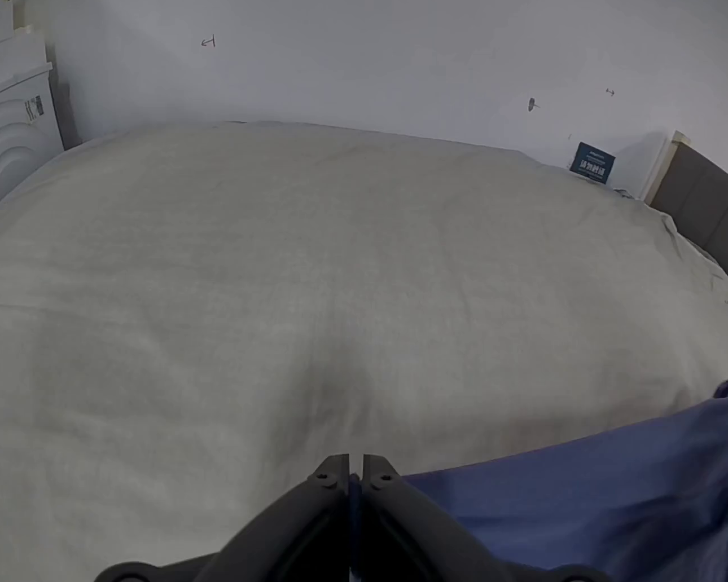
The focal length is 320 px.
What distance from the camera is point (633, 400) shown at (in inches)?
10.48

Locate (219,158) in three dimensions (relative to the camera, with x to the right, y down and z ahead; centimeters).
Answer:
(-28.4, -27.1, 56.5)

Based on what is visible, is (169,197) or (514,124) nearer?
(169,197)

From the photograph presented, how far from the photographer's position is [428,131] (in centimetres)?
90.0

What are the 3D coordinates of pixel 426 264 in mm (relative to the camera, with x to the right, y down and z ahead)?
(75, -32, 376)

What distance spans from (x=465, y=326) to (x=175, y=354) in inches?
10.93

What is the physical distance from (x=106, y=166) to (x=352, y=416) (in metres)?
0.755

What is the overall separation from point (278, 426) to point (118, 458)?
0.135m

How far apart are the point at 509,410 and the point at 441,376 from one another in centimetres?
6.9

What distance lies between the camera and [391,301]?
0.323 metres

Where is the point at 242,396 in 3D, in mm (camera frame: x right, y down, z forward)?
(-95, 82, 230)

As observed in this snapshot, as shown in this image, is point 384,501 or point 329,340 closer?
point 384,501

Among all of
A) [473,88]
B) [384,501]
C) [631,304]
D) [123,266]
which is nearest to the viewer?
[384,501]

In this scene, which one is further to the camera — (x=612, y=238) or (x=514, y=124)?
(x=514, y=124)

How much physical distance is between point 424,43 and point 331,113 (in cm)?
34.6

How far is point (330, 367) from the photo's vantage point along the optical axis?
0.260 meters

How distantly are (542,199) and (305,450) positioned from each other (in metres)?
0.666

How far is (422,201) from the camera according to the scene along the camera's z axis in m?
0.496

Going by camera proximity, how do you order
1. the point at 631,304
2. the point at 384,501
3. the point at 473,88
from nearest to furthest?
the point at 384,501 < the point at 631,304 < the point at 473,88

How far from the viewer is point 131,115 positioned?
81.7 cm

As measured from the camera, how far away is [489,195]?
567 millimetres

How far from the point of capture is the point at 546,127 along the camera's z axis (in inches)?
33.40

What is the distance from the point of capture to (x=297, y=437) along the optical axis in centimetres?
21.4
